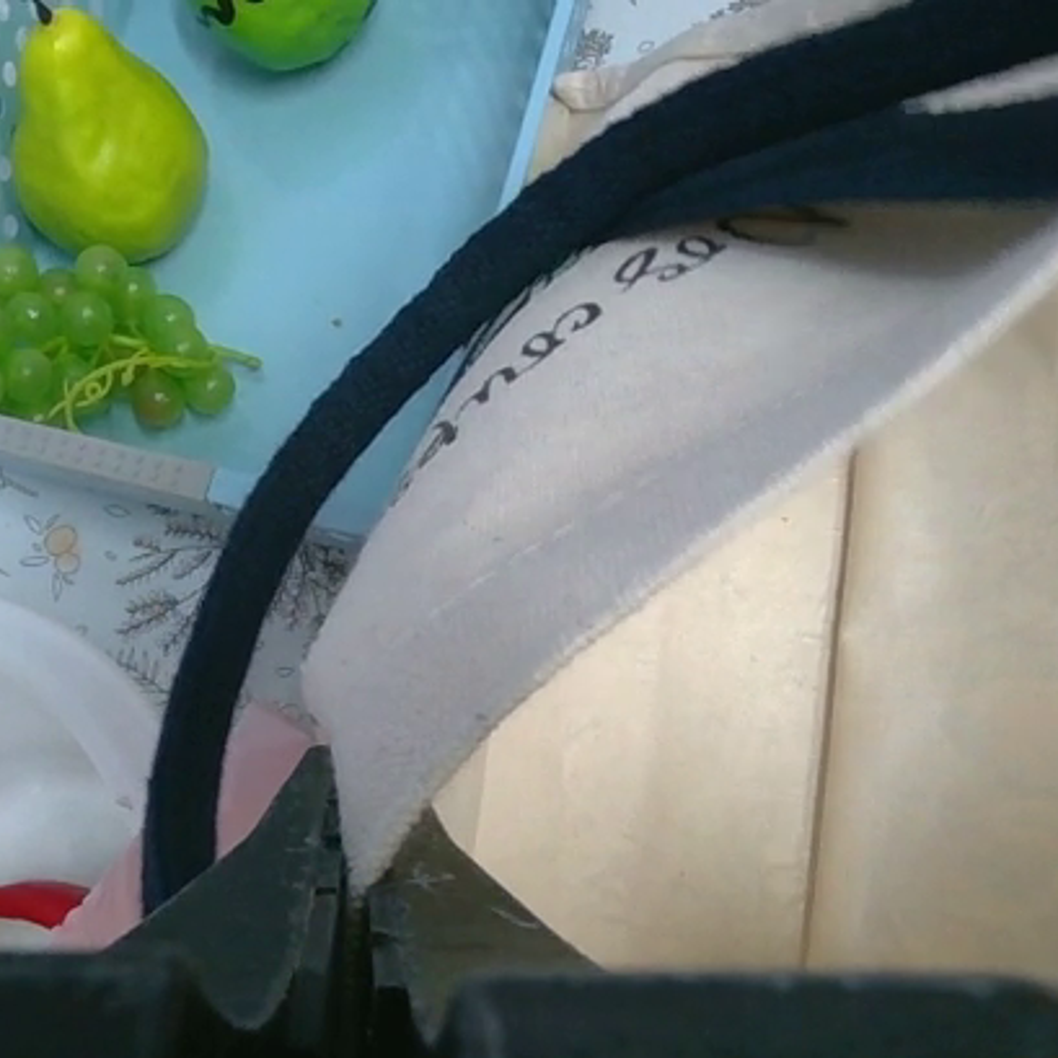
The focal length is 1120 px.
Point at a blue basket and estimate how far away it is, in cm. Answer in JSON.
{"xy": [386, 135], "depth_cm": 44.3}
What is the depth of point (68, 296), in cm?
39.2
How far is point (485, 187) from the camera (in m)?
0.432
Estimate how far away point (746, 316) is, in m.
0.109
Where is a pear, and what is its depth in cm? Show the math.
Location: (112, 140)
Opposite edges: (18, 121), (207, 150)
Span in the image = √((207 - 18)² + (150 - 121)²) = 191 px
True span ≈ 6.7 cm
Depth = focal length × true span / span in the image = 1120 × 6.7 / 191 = 39.3 cm
